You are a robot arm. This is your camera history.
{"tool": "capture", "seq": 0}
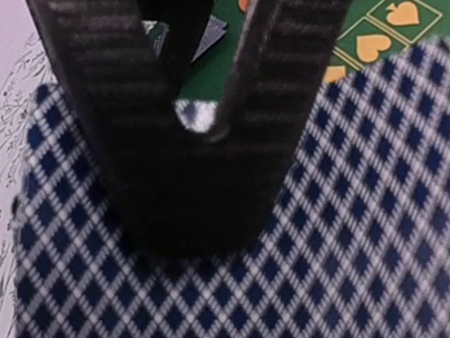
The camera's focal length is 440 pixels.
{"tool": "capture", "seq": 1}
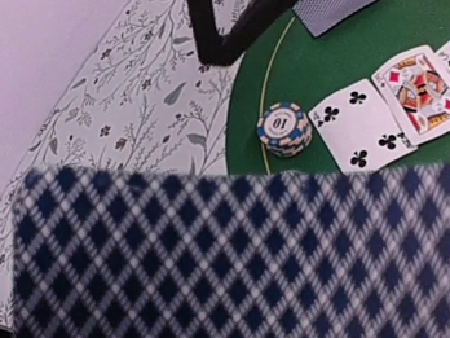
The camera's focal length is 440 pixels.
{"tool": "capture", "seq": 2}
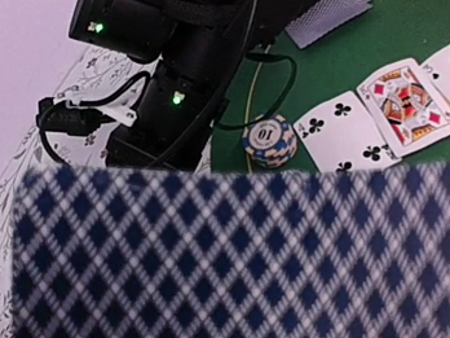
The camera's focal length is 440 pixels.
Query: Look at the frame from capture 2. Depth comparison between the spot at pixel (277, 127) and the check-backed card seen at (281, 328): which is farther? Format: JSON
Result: {"value": "spot at pixel (277, 127)"}
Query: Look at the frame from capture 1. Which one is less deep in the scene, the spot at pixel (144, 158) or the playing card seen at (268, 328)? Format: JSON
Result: {"value": "playing card seen at (268, 328)"}
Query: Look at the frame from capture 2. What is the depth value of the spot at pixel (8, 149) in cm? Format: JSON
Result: {"value_cm": 57.0}
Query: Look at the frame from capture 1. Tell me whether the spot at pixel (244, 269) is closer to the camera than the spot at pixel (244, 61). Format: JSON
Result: {"value": true}
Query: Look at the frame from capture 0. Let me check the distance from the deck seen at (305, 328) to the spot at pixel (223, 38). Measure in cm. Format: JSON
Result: {"value_cm": 41.4}
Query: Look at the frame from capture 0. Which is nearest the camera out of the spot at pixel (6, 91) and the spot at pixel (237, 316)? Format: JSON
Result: {"value": "spot at pixel (237, 316)"}
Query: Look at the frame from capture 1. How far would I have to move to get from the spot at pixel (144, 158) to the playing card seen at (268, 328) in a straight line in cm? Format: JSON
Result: {"value_cm": 41.7}
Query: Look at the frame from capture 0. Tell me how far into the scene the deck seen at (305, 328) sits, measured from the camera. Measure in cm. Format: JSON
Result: {"value_cm": 4.4}
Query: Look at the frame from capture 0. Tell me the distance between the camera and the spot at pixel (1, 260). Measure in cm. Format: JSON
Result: {"value_cm": 44.8}
